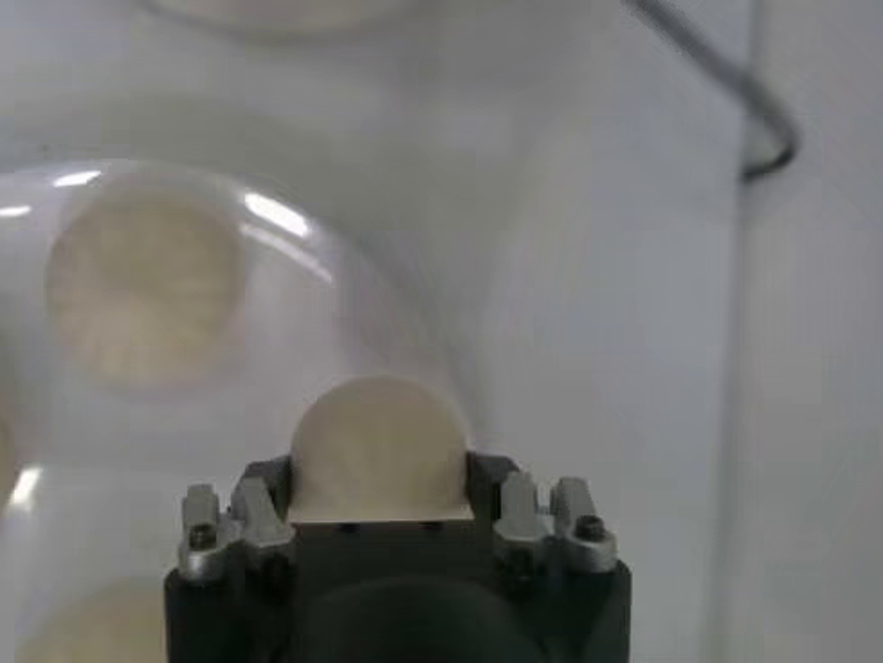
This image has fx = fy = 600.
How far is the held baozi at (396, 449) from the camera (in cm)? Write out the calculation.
Real size ≈ 6.7 cm
Opposite edges: (291, 449), (465, 449)
Size in the image = 465 − 291 = 174 px
Distance = focal length × real size / size in the image = 600 × 6.7 / 174 = 23.1 cm
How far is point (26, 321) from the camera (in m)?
0.259
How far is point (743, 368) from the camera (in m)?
0.362
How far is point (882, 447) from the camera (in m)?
0.384
